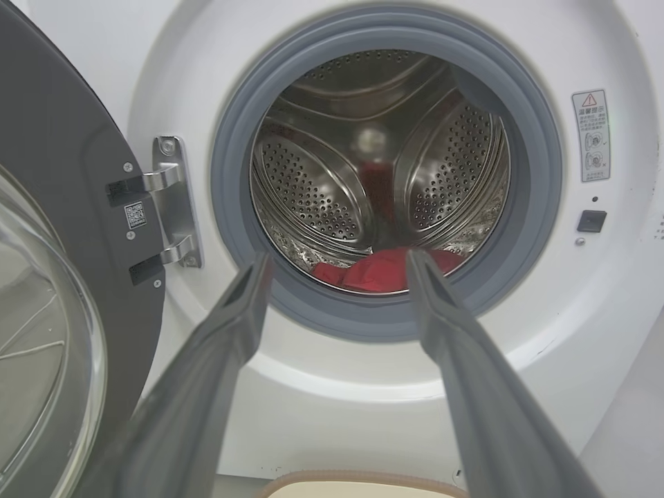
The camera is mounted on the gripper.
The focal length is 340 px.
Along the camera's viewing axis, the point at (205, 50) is 289 mm out.
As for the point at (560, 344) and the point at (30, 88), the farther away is the point at (560, 344).
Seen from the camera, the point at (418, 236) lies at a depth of 772 mm.
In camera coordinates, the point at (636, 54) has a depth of 240 mm.
